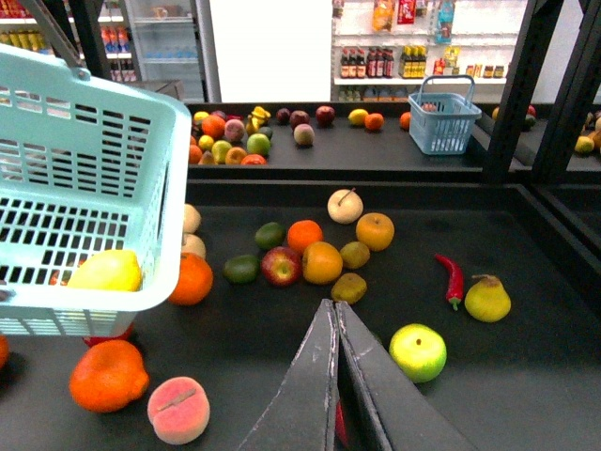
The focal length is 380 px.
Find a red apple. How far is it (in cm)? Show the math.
Position in the image: (280, 263)
Edge pixels: (260, 266), (301, 266)
Size in pixels = 301 - 260 = 41 px
Actual size ~ 8.2 cm
Depth = focal length * actual size / size in pixels = 380 * 8.2 / 41 = 76.0 cm
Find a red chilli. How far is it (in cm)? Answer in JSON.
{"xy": [455, 274], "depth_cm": 74.8}
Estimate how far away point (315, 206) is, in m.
1.046
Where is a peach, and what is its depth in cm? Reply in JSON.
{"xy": [178, 403], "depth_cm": 47.4}
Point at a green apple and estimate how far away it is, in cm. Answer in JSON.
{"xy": [418, 349], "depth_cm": 55.4}
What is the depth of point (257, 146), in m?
1.385
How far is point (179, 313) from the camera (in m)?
0.695
